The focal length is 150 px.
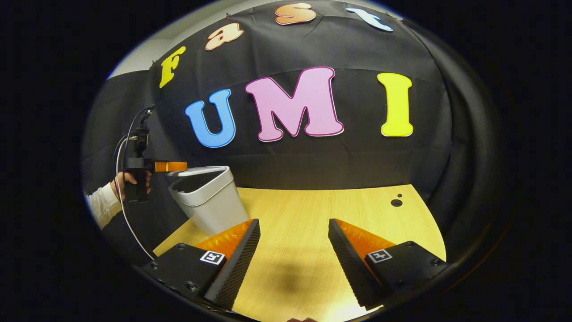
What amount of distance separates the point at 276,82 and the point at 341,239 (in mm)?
571

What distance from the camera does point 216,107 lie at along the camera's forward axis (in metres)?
0.562

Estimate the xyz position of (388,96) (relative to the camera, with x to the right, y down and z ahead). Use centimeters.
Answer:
(38.4, -29.6, 38.2)

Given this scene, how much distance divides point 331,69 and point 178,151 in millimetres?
1017

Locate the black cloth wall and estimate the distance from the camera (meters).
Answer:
(313, 165), 0.625 meters

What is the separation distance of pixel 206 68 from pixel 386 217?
1.129m

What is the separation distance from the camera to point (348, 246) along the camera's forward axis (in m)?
0.086

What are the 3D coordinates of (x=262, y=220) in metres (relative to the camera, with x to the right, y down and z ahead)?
(-0.113, 0.283, 0.589)

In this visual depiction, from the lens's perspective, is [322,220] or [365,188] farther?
[365,188]

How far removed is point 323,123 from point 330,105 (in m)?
0.083

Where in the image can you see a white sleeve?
(100, 204)

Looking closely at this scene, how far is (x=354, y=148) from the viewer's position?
53.1 cm

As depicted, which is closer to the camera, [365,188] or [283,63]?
[283,63]

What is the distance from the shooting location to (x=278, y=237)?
48.5 centimetres

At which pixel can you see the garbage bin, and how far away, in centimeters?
(209,199), 38.0 centimeters

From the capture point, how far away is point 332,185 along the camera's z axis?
662 mm

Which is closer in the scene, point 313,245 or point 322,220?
point 313,245

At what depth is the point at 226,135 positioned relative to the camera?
0.629 m

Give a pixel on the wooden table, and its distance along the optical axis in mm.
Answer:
(321,214), 557 mm

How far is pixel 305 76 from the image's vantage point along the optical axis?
1.402 feet

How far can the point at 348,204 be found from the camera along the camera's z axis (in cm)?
57.7
